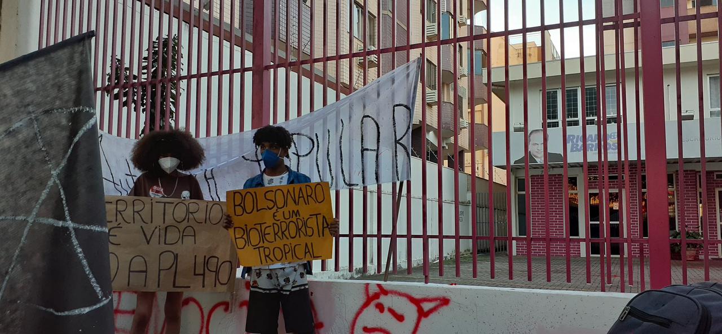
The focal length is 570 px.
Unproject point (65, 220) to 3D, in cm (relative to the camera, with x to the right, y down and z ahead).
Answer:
(-80, 15, 152)

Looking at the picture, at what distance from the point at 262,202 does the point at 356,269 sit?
7846 millimetres

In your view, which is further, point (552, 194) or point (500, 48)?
point (500, 48)

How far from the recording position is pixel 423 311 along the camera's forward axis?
13.0 feet

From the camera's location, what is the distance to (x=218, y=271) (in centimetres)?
425

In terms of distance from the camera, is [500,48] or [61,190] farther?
[500,48]

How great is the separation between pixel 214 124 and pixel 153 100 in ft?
8.99

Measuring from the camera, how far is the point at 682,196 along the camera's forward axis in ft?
11.7

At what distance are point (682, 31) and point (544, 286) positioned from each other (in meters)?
8.80

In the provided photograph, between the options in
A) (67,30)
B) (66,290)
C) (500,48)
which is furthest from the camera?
(500,48)

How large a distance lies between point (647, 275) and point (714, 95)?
741 cm

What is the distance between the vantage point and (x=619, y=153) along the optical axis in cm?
379

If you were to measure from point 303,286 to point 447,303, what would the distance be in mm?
995

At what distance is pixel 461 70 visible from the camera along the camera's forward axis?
20.3 metres

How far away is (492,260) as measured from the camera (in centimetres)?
409

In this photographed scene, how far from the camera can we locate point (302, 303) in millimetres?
3818

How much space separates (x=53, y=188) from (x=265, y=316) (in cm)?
246

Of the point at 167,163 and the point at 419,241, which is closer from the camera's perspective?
the point at 167,163

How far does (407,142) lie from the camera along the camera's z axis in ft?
13.8

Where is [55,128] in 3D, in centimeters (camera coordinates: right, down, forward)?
(-86, -11, 159)

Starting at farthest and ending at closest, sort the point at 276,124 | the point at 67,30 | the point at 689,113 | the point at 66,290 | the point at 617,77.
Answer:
the point at 689,113 → the point at 67,30 → the point at 276,124 → the point at 617,77 → the point at 66,290

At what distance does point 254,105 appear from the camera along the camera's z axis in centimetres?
511

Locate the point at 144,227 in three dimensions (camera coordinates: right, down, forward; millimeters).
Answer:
(-1589, 445, 4156)
